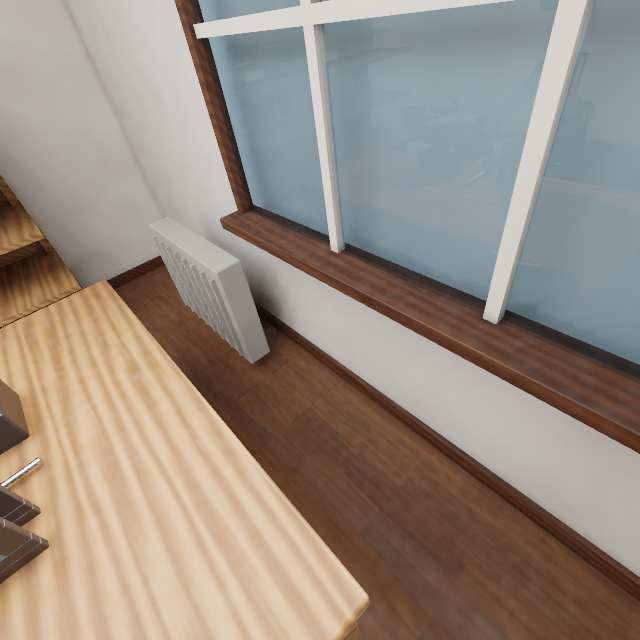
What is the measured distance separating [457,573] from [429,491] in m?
0.294

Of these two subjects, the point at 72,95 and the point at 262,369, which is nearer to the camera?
the point at 262,369

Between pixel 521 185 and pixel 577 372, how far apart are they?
16.23 inches

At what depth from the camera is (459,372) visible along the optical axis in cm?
127.0

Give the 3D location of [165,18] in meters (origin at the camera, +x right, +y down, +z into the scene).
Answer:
(-0.642, -1.253, 1.462)

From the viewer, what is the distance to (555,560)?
127.8 cm

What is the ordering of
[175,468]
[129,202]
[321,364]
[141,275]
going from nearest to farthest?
[175,468] → [321,364] → [129,202] → [141,275]

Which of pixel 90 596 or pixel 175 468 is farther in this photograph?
pixel 175 468

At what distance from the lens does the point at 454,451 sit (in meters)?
1.534

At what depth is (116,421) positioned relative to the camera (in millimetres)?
1026

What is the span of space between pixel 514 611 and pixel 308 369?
4.439ft

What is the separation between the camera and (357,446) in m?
1.700

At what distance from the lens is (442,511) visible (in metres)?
1.444

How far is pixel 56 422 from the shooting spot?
3.452 ft

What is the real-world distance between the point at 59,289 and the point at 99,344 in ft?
3.799

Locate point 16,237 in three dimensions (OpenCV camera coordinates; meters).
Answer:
(-1.640, -0.446, 1.901)

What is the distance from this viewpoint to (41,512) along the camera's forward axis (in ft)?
2.798

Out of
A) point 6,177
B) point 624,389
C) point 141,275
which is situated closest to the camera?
point 624,389

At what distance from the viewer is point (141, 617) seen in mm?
674

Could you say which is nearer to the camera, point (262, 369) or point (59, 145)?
point (262, 369)

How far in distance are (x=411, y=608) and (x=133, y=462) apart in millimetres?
1075

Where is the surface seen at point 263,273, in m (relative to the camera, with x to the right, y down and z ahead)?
(-0.341, -0.281, 2.122)

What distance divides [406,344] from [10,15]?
2.899 m
